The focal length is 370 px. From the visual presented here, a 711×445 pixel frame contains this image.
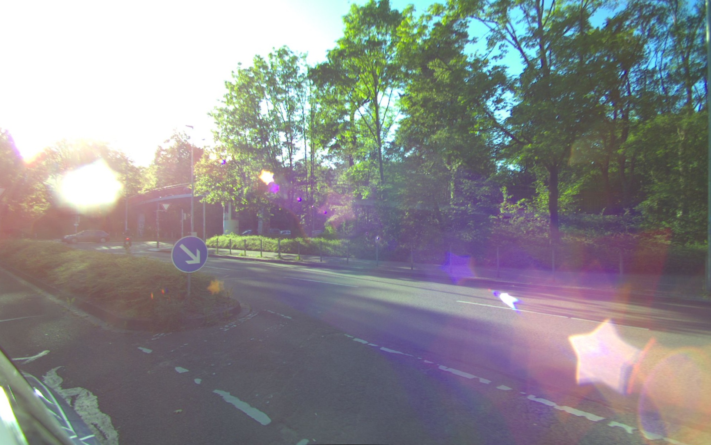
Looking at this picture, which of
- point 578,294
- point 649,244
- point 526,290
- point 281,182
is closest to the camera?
point 578,294

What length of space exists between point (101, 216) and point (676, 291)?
2613 inches

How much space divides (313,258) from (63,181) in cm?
4820

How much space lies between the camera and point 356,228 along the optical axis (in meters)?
34.8

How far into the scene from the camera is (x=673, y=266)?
11495mm

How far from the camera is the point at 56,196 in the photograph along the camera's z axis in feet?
152

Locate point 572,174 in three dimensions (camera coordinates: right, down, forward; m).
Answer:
(9.85, -2.03, 16.38)

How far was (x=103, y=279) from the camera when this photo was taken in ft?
24.3

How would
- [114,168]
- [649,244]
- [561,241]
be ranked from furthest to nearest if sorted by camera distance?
[114,168]
[561,241]
[649,244]

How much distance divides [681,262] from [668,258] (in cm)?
32

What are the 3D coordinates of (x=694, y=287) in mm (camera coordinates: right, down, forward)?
(8414, 1566, 9031)

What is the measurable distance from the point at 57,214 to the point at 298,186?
5168 centimetres

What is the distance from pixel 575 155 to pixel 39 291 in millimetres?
17439

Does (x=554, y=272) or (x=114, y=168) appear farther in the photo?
(x=114, y=168)

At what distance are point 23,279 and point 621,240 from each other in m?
20.0

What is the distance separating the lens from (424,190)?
1877cm

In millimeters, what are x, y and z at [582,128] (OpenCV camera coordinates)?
(6742, -2599, 10727)

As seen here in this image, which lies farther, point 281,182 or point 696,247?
point 281,182

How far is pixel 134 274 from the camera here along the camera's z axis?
6.69 metres

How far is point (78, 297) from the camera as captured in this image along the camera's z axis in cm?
725

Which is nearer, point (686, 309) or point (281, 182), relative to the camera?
point (686, 309)

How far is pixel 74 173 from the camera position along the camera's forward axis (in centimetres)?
5040

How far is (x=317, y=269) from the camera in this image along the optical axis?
14798 mm
